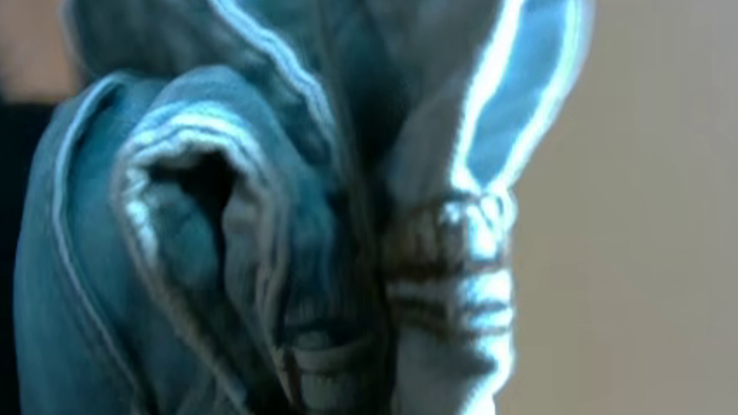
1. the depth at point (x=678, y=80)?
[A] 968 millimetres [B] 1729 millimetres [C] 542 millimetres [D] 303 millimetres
D
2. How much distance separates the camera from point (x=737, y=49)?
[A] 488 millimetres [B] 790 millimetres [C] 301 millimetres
C
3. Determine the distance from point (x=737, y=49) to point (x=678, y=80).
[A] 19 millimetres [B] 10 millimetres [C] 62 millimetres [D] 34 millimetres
D
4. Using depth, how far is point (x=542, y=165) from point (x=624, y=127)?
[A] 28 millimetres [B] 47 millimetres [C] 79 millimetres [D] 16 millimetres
B
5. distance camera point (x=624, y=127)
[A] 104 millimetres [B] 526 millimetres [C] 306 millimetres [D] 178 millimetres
C
